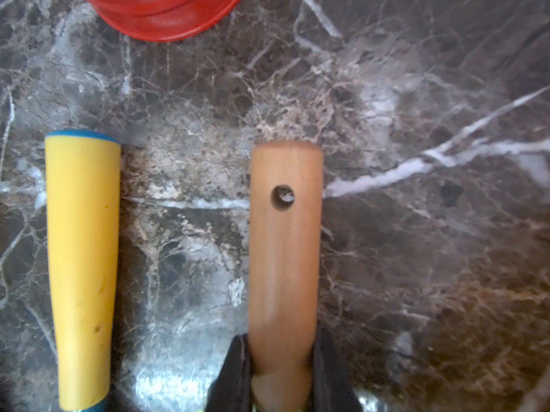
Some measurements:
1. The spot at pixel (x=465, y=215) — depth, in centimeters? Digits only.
10.1
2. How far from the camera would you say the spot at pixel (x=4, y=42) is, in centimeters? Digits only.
12.7
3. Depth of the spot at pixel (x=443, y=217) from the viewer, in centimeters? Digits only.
10.2
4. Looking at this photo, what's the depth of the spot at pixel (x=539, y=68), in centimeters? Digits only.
9.7
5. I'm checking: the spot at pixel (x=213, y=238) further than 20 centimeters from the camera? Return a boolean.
false
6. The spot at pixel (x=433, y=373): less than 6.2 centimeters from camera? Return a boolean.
false
